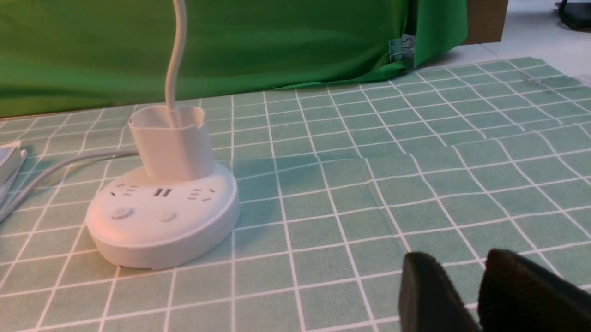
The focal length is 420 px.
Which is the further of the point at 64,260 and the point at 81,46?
the point at 81,46

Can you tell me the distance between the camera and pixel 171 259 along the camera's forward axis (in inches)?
13.37

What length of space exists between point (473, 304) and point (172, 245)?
0.231m

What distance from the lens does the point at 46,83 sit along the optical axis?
0.605m

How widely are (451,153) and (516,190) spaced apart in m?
0.081

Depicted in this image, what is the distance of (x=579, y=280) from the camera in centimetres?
31.0

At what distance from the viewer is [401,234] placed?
1.190ft

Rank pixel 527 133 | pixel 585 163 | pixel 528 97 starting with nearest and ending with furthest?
pixel 585 163
pixel 527 133
pixel 528 97

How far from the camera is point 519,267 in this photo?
0.346 feet

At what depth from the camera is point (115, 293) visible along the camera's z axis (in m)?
0.330

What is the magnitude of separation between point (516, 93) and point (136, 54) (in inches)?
21.09

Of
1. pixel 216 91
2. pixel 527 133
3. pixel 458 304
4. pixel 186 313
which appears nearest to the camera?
pixel 458 304

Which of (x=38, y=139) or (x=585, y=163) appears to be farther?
(x=38, y=139)

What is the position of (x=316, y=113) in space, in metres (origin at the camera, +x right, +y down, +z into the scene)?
(0.029, -0.078, 0.569)

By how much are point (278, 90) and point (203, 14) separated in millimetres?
150

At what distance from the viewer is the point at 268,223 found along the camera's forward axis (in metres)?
0.386

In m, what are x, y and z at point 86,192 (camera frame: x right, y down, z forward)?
(-0.225, 0.025, 0.452)

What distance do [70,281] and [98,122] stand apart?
0.306 meters

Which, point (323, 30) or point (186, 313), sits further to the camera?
point (323, 30)

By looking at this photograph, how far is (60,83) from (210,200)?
387 millimetres

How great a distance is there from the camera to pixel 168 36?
596 millimetres

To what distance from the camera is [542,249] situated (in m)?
0.337

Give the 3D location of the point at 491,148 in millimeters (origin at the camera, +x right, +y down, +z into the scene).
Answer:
(216, -24, 463)
